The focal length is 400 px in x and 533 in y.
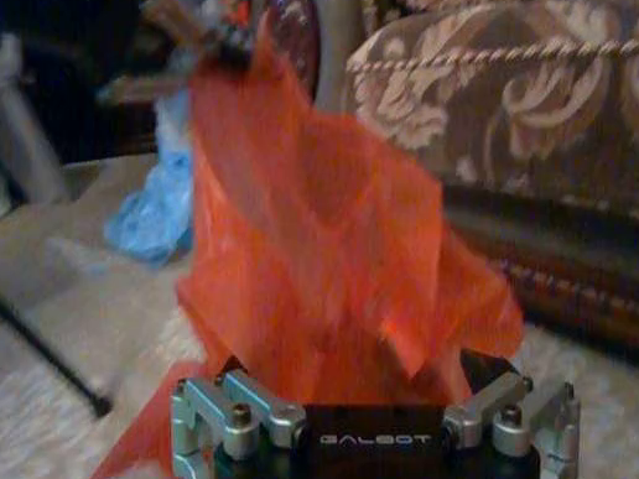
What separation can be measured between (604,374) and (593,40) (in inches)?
17.39

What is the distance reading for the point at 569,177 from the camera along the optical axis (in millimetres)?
554

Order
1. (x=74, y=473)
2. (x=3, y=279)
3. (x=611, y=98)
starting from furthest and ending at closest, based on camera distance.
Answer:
(x=3, y=279), (x=74, y=473), (x=611, y=98)

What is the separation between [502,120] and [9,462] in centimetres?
88.6

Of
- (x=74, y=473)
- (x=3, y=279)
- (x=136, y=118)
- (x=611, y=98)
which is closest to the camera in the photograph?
(x=611, y=98)

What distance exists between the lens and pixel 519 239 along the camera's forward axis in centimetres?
71.9

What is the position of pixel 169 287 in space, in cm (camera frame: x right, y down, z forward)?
(-38.6, 9.3, 105.9)

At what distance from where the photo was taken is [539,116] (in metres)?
0.568

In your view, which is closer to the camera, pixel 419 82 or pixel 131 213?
pixel 419 82

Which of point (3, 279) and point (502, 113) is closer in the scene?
point (502, 113)

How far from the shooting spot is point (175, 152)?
48.83 inches

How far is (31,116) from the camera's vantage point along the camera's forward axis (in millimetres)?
1520

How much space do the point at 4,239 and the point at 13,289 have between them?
355 mm

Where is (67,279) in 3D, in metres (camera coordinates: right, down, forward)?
(-0.688, 0.081, 1.135)

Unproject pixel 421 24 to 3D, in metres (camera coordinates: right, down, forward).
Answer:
(0.185, -0.292, 0.708)

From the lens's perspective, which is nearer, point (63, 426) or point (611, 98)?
point (611, 98)

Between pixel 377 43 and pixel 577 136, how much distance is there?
37.2cm

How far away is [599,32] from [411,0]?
0.342 m

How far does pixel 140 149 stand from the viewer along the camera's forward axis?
2030mm

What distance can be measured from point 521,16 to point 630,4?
0.139 meters

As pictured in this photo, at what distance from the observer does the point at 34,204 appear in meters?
1.597

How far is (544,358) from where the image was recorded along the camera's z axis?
73.3cm

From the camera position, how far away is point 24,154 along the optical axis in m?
1.520
